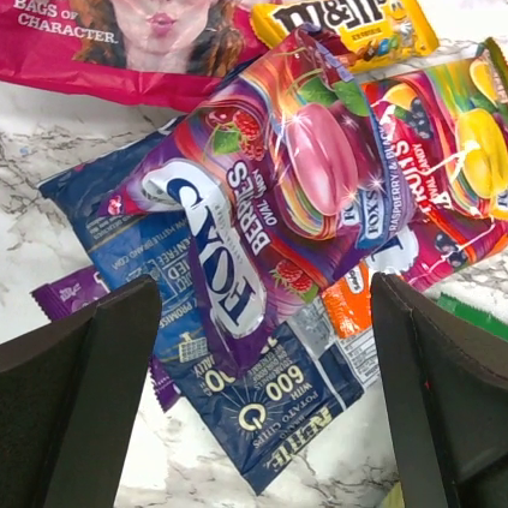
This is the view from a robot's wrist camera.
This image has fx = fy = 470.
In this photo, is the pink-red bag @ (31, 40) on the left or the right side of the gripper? Left
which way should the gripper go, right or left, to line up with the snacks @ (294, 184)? Right
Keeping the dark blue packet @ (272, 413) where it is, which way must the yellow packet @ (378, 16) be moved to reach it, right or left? Left
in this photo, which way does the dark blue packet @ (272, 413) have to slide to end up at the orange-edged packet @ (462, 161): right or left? Right
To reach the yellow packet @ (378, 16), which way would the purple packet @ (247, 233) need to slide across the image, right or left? Right
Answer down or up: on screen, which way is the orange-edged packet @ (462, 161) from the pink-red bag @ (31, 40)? Down
